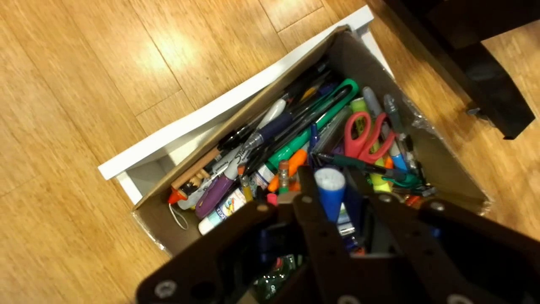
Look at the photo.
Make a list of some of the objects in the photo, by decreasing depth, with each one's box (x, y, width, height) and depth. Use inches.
1. black pen: [313, 153, 109, 35]; 12.8 in
2. yellow highlighter: [350, 98, 42, 94]; 12.1 in
3. black pen: [383, 94, 37, 80]; 12.0 in
4. orange marker: [267, 144, 41, 48]; 11.8 in
5. red scissors: [344, 111, 52, 53]; 11.7 in
6. gray marker: [362, 87, 39, 69]; 11.7 in
7. black pen: [284, 56, 45, 48]; 11.6 in
8. purple marker: [195, 148, 56, 71]; 11.5 in
9. black pen: [245, 85, 107, 90]; 11.4 in
10. black pen: [243, 92, 83, 58]; 11.2 in
11. black pen: [217, 111, 49, 40]; 10.8 in
12. cardboard box: [132, 27, 357, 228]; 10.7 in

